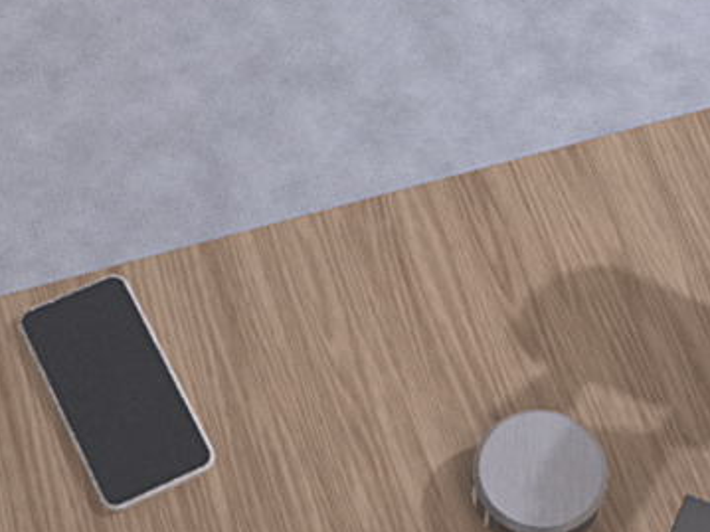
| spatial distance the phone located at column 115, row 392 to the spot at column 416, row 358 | 19.5 centimetres |
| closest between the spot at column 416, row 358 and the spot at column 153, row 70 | the spot at column 416, row 358 |
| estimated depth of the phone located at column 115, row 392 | 113.2 centimetres |
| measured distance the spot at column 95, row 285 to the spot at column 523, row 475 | 31.5 centimetres |
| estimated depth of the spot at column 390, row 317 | 116.5 centimetres |
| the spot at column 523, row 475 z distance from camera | 106.9 centimetres |
